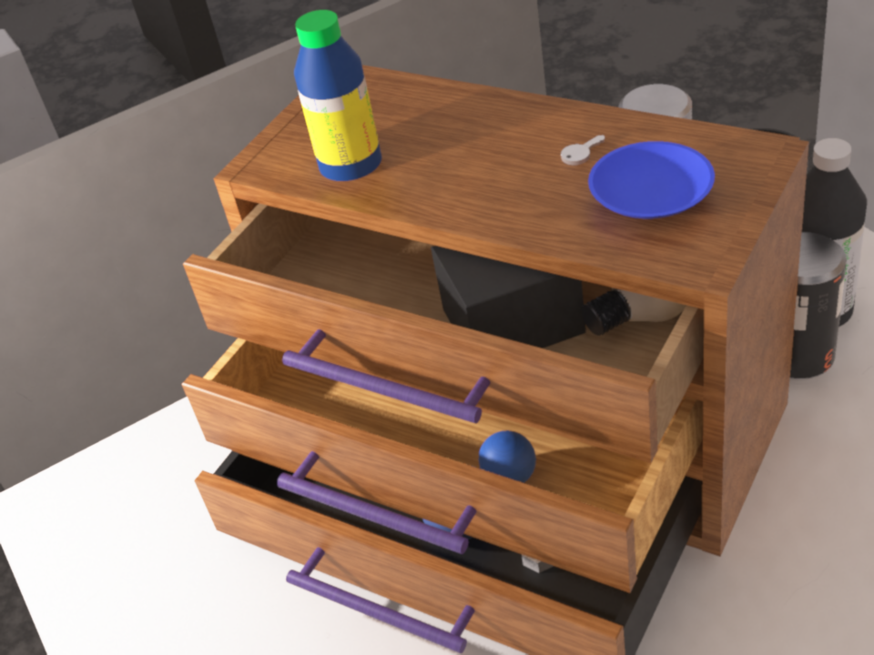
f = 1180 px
**Find the depth of the bottle @ (335, 99). (in millimetres) Tell me briefly.**
Roughly 850 mm from the viewpoint.

**What's the depth of the spot at pixel (868, 222) in this frame, in millimetres? Tell me briefly.**
Around 1481 mm.

**Compared with the spot at pixel (861, 397), is the key @ (580, 151) closer to the camera? Reply YES or NO.**
YES

**Distance of the spot at pixel (861, 397) relative to the spot at pixel (868, 222), in millimetres? Tell me briefly.**
It's about 518 mm.

**In this photo, does the spot at pixel (757, 65) lie less than 5200 mm from the point the shot was taken from? Reply YES or NO.**
YES

**Distance of the bowl @ (651, 179) from the lens, in millimetres? Tell me briefly.**
839 mm or so.

**What's the length of the vector from the bowl @ (651, 179) to the ball @ (508, 456), in millimetres? Tell me briefly.**
Just about 222 mm.

**Give an estimate of the distance between the key @ (580, 151) and the bottle @ (335, 99). (in millimetres) Tell me briefly.**
Roughly 184 mm in a straight line.

